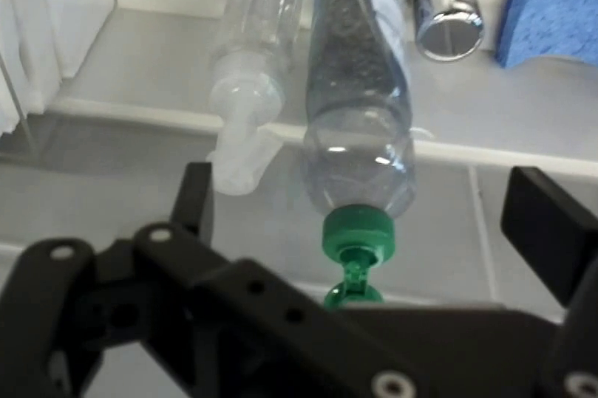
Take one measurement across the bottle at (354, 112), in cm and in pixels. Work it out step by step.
Actual span ≈ 4.7 cm
Endpoints: (308, 115), (411, 109)
Span in pixels = √((411 − 308)² + (115 − 109)²) = 103 px
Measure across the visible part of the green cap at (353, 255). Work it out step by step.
Actual span ≈ 2.6 cm
Endpoints: (329, 256), (392, 254)
Span in pixels = √((392 − 329)² + (256 − 254)²) = 63 px
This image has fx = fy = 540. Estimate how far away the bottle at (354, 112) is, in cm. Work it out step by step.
Depth = focal length × actual span ÷ span in pixels = 540 × 4.7 ÷ 103 = 24.6 cm
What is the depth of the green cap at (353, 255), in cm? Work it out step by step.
Depth = focal length × actual span ÷ span in pixels = 540 × 2.6 ÷ 63 = 22.3 cm
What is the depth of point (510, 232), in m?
0.157
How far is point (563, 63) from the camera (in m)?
0.398
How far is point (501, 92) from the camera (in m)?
0.376
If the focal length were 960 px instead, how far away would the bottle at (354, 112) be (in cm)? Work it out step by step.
Depth = focal length × actual span ÷ span in pixels = 960 × 4.7 ÷ 103 = 43.8 cm
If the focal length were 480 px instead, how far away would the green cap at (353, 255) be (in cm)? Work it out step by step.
Depth = focal length × actual span ÷ span in pixels = 480 × 2.6 ÷ 63 = 19.8 cm
